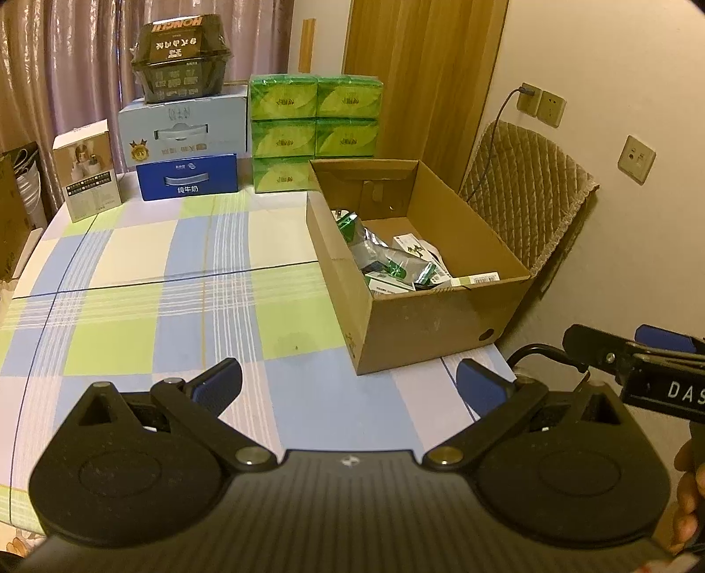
1. Roughly how much farther back than the open cardboard box at (441,326) is the white carton at (86,174)? In centimeters, please. Format: JSON
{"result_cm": 13}
2. Roughly how much farther back than the checked table at (154,282) is the blue box at (187,179)? In centimeters, please. Format: JSON
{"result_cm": 16}
3. Roughly how much farther back than the surface at (215,38) is the pale box at (185,132)? In centimeters, please. Format: JSON
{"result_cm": 9}
4. Roughly how much farther back than the dark container at (181,57) is the surface at (198,155)? In centimeters, please. Format: JSON
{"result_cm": 15}
5. I need to know which of the surface at (85,309) and the surface at (274,446) is farther from the camera. Format: JSON
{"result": "surface at (85,309)"}
6. Which one's further back, the surface at (92,114) or the surface at (495,16)? Format: JSON
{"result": "surface at (92,114)"}
7. Along the viewing direction, how far away is the surface at (353,203)? In centimeters, please. Format: JSON
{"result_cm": 61}
8. The checked table at (154,282) from the dark container at (181,57), distance? In centimeters, please. Format: JSON
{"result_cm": 42}
